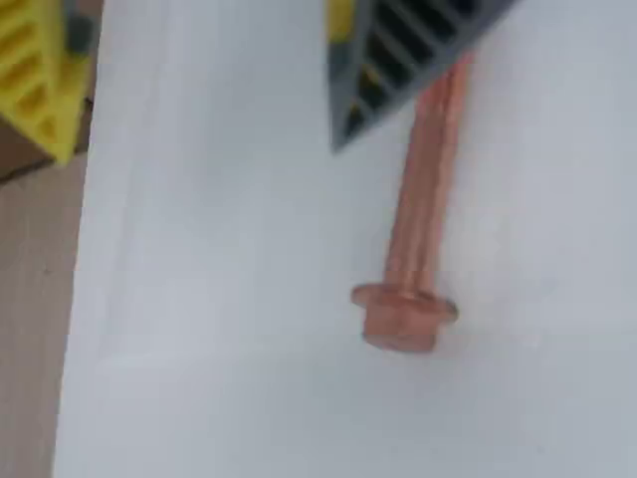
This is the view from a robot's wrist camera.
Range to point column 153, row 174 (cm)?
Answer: About 18.4 centimeters from the camera.
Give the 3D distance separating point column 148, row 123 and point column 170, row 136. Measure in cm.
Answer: Close to 1.0 centimeters.
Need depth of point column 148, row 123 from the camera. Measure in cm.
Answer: Approximately 18.4 centimeters.
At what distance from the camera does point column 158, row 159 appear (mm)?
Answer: Estimated at 185 millimeters.
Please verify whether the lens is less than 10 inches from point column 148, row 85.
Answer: Yes
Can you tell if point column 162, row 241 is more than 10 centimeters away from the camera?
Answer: Yes
